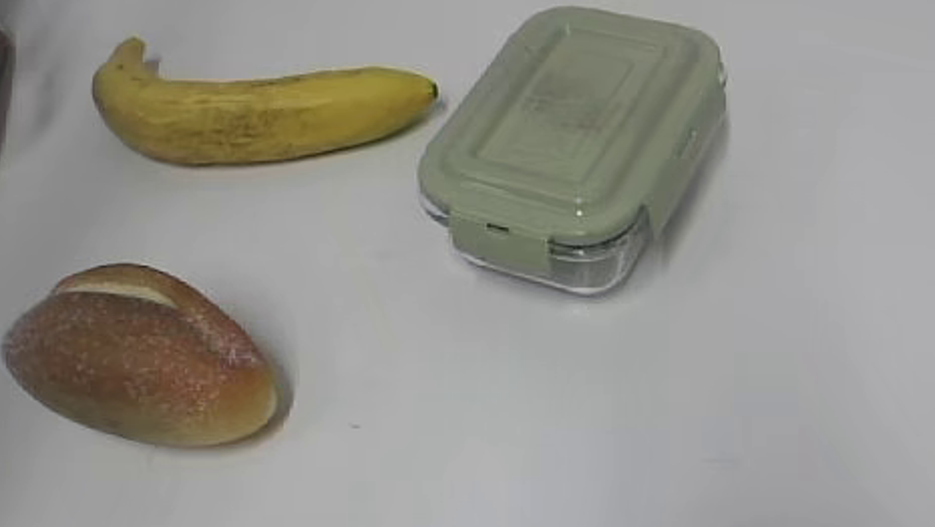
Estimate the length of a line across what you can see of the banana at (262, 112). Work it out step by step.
Actual span ≈ 15.3 cm
Edge pixels: (93, 93), (399, 129)
Span in pixels = √((399 − 93)² + (129 − 93)²) = 308 px
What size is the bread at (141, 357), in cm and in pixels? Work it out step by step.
Actual span ≈ 9.8 cm
Edge pixels: (37, 305), (267, 420)
Span in pixels = √((267 − 37)² + (420 − 305)²) = 257 px
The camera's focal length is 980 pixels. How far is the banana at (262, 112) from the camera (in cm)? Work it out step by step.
Depth = focal length × actual span / span in pixels = 980 × 15.3 / 308 = 48.7 cm
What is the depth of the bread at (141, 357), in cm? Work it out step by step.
Depth = focal length × actual span / span in pixels = 980 × 9.8 / 257 = 37.4 cm
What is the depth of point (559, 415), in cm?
41.0
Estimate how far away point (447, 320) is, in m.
0.442
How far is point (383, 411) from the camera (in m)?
0.418
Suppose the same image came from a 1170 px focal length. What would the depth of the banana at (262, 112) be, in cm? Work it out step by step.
Depth = focal length × actual span / span in pixels = 1170 × 15.3 / 308 = 58.1 cm
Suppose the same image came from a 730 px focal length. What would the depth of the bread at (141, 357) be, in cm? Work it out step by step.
Depth = focal length × actual span / span in pixels = 730 × 9.8 / 257 = 27.8 cm
